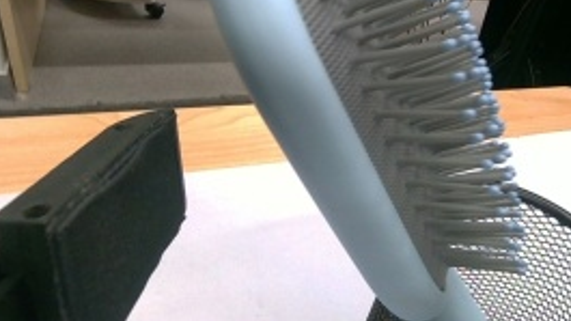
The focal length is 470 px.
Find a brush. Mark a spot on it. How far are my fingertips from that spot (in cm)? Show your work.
Where the fingertips would meet: pixel (387, 129), depth ≈ 11.4 cm
Brush: pixel (339, 1), depth ≈ 7.5 cm
Ahead = object depth - fingertip depth = 7.5 - 11.4 = -3.9 cm
Right of the fingertips ≈ -1.1 cm
Down from the fingertips ≈ -2.3 cm
Distance = √(ahead² + right² + down²) = √((-3.9)² + (-1.1)² + (-2.3)²) = 4.7 cm
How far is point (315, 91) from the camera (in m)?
0.072
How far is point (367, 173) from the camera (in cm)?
8.2
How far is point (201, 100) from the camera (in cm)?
138.8
